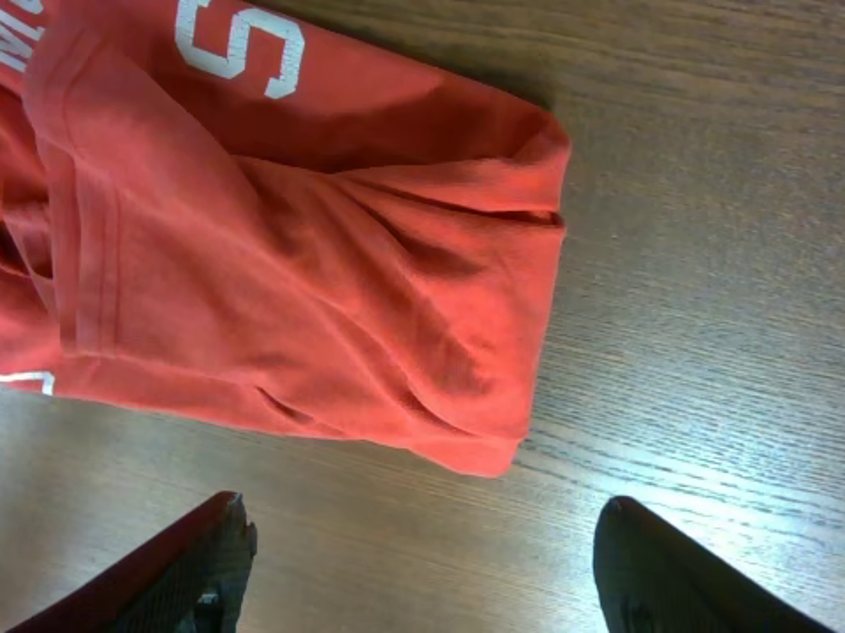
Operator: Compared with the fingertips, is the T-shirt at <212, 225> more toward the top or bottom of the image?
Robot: The T-shirt at <212, 225> is closer to the top edge than the fingertips.
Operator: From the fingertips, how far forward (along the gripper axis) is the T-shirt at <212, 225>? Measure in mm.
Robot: Around 122 millimeters to go.
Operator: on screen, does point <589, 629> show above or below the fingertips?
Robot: Point <589, 629> appears below the fingertips in the image.
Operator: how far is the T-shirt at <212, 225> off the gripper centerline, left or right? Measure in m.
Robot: About 0.074 meters left, I think.
